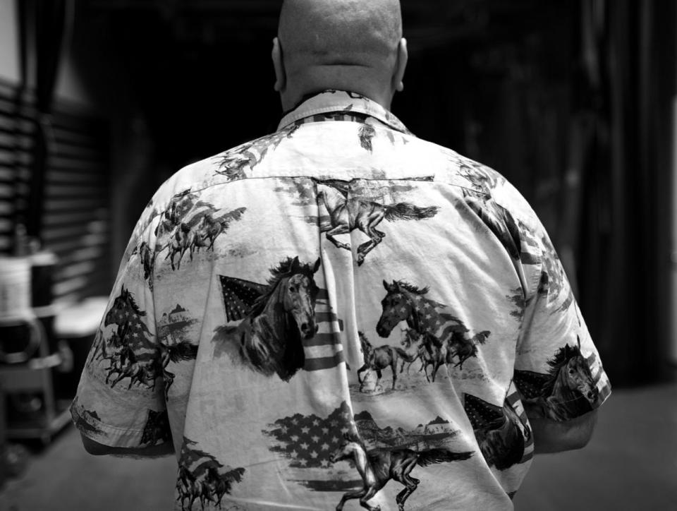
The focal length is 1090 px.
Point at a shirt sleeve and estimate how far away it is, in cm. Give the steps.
Pixel: (125, 359)
Edge pixels: (117, 446), (142, 217)
Size in pixels = √((142 − 117)² + (446 − 217)²) = 230 px
True size ≈ 29.4 cm
Depth = focal length × true size / size in pixels = 1090 × 29.4 / 230 = 139.3 cm
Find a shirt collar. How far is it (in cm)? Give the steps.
Pixel: (340, 104)
Edge pixels: (288, 111), (405, 127)
Size in pixels = √((405 − 288)² + (127 − 111)²) = 118 px
True size ≈ 15.5 cm
Depth = focal length × true size / size in pixels = 1090 × 15.5 / 118 = 143.2 cm
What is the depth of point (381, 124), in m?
1.443
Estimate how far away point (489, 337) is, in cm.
136.6
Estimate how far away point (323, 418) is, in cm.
131.5
